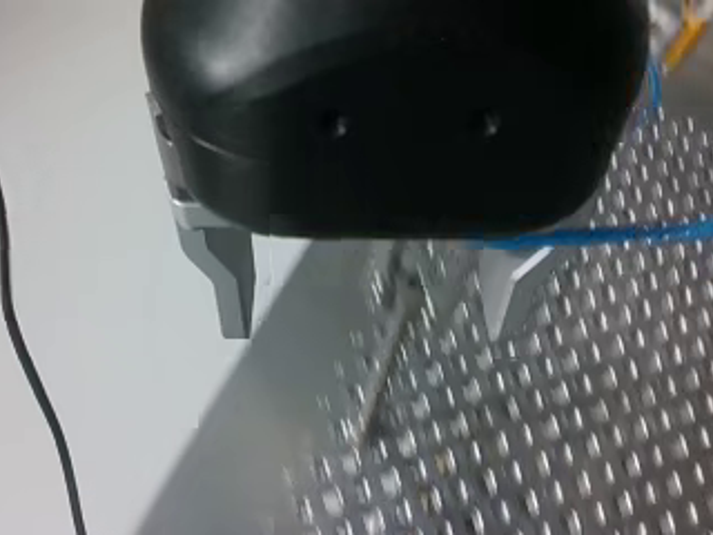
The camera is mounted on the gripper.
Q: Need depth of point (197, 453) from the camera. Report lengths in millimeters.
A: Roughly 308 millimeters.
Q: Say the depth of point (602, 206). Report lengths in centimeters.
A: Around 42.2 centimeters.
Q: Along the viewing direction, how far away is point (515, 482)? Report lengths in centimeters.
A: Depth: 31.8 centimeters.
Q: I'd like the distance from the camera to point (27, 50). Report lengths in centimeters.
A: Close to 44.6 centimeters.
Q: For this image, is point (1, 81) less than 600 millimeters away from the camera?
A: Yes.
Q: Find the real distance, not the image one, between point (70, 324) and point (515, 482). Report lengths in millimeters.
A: Just about 233 millimeters.
